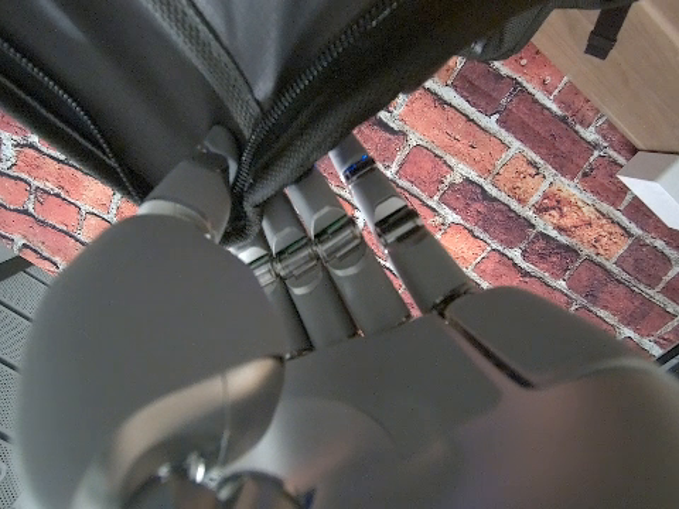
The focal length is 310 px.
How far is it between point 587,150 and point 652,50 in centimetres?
20.6

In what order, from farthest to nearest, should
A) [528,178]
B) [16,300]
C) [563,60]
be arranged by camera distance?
[16,300], [528,178], [563,60]

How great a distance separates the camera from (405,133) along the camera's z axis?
55.4 cm

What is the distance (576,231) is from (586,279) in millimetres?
87

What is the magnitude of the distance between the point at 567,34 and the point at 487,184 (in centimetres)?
20.6

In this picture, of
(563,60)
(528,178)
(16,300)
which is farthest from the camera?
(16,300)

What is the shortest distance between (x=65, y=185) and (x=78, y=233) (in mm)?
90

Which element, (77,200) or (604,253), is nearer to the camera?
(77,200)

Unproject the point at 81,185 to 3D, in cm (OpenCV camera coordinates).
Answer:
(-48.9, -11.9, 53.8)

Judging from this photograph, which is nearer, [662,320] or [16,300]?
[662,320]

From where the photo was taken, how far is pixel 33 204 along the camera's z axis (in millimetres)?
540

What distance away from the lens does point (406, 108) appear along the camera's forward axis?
53.9 centimetres

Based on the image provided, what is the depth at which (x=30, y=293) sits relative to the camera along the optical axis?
1.192 meters

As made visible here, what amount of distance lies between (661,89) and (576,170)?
16.7 cm

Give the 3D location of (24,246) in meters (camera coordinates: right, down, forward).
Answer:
(-0.652, -0.015, 0.570)

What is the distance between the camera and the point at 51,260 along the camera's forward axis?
58.2cm

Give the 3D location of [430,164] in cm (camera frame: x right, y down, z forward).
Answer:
(15.2, -14.2, 57.4)

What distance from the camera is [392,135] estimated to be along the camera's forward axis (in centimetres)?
55.4

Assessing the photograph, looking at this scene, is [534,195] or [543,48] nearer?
[543,48]

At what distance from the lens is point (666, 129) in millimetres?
495

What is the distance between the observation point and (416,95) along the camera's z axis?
53.2cm

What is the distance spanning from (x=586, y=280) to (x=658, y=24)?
403 millimetres

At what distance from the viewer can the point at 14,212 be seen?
21.28 inches
